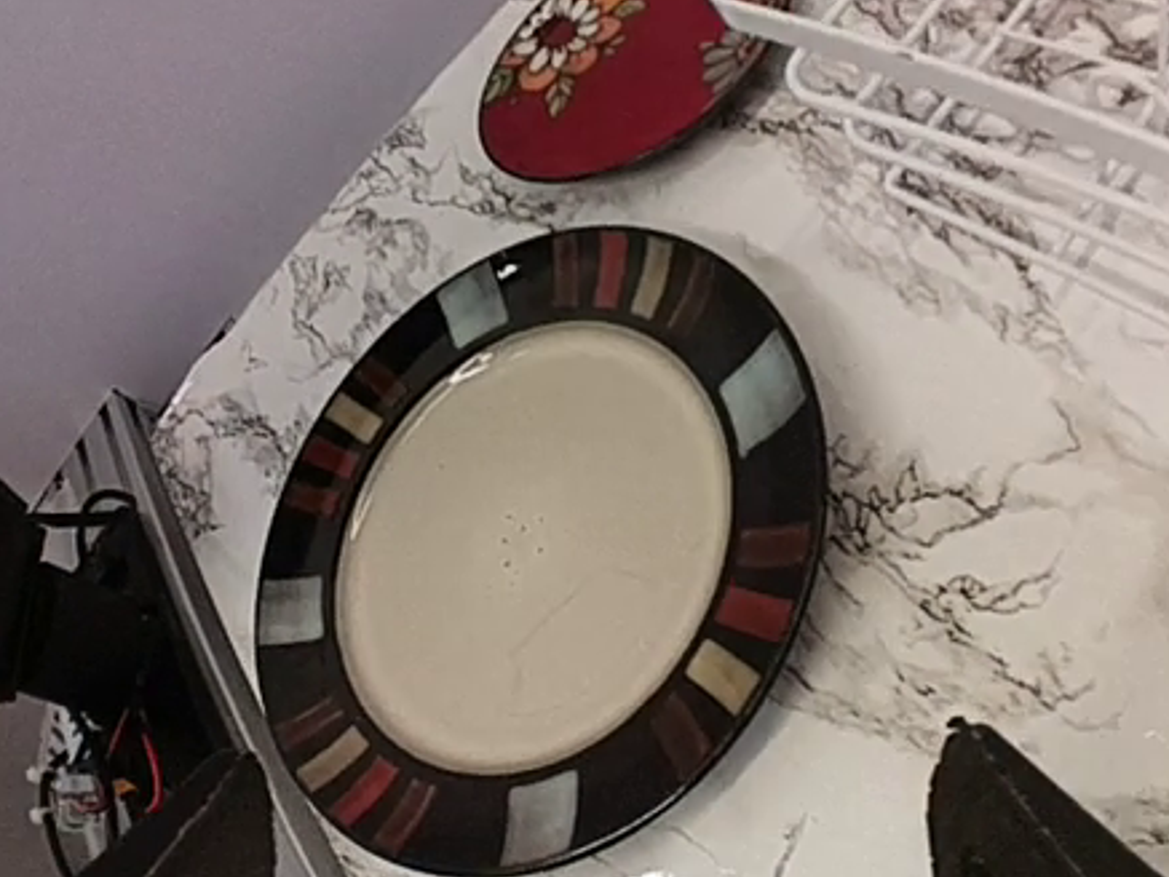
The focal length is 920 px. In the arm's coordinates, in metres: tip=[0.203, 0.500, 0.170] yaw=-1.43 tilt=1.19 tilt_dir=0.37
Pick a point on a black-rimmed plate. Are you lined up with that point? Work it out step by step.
Black-rimmed plate: at (544, 554)
Spot straight below the gripper: (893, 869)
Gap right in the picture ≈ -0.105 m
Gap up in the picture ≈ 0.118 m
Picture right, in the arm's axes = (cos(yaw), sin(yaw)) = (cos(-1.43), sin(-1.43)) = (0.140, -0.990)
Picture up, in the arm's axes = (-sin(yaw), cos(yaw)) = (0.990, 0.140)
Move = gap right * picture right + gap up * picture up = -0.105 * (0.140, -0.990) + 0.118 * (0.990, 0.140) = (0.102, 0.120) m
Goal = tip + move = (0.203, 0.500) + (0.102, 0.120) = (0.305, 0.620) m
Distance to move = sqrt(0.102^2 + 0.120^2) = 0.157 m
Lined up (within 0.02 m)? 0.157 >= 0.02, so no
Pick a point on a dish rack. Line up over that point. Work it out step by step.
Dish rack: at (1162, 68)
Spot straight below the gripper: (893, 869)
Gap right in the picture ≈ 0.156 m
Gap up in the picture ≈ 0.231 m
Picture right, in the arm's axes = (cos(yaw), sin(yaw)) = (cos(-1.43), sin(-1.43)) = (0.140, -0.990)
Picture up, in the arm's axes = (-sin(yaw), cos(yaw)) = (0.990, 0.140)
Move = gap right * picture right + gap up * picture up = 0.156 * (0.140, -0.990) + 0.231 * (0.990, 0.140) = (0.251, -0.122) m
Goal = tip + move = (0.203, 0.500) + (0.251, -0.122) = (0.454, 0.378) m
Distance to move = sqrt(0.251^2 + (-0.122)^2) = 0.279 m
Already lined up (within 0.02 m)? 0.279 >= 0.02, so no
